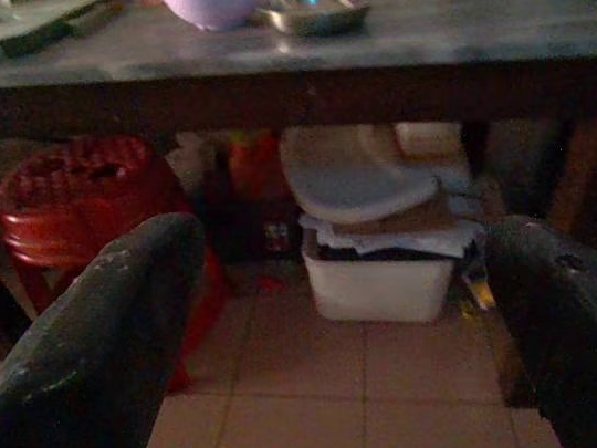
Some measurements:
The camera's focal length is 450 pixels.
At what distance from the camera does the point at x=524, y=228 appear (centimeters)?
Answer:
9.0 centimeters
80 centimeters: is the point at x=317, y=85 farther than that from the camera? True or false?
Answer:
false
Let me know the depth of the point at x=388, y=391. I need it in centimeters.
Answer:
90.3 centimeters
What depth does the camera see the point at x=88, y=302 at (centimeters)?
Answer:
6.7 centimeters
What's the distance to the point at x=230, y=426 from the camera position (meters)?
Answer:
0.894 meters
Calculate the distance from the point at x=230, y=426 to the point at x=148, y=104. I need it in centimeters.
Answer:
66.8 centimeters
